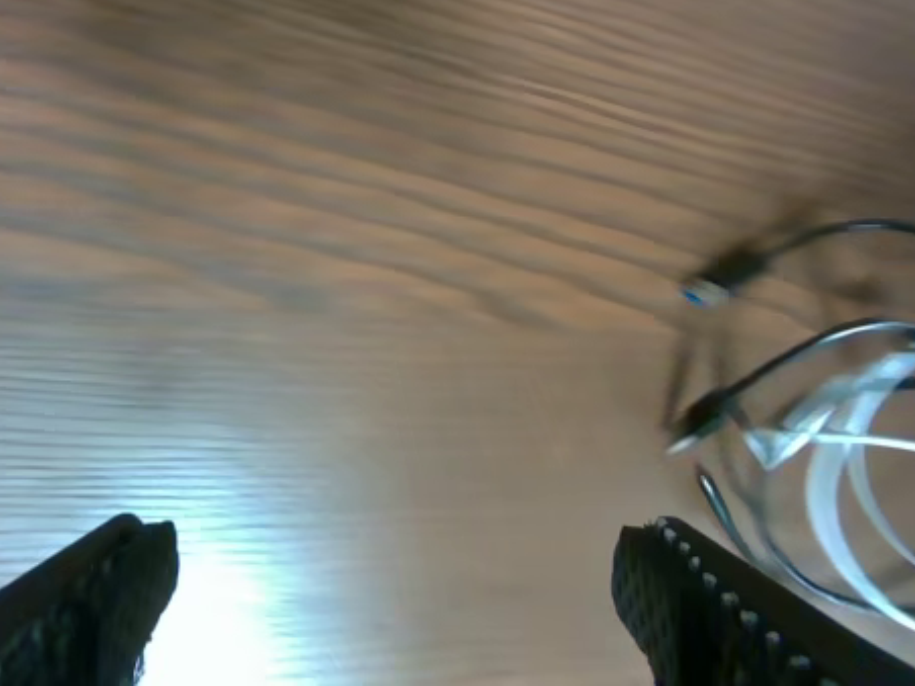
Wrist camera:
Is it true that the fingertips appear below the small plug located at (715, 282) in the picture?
yes
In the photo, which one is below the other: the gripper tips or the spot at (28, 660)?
the spot at (28, 660)
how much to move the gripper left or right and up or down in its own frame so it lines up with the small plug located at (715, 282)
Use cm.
14.5 to the right; 4.3 down
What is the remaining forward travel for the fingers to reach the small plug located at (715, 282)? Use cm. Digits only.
20.8
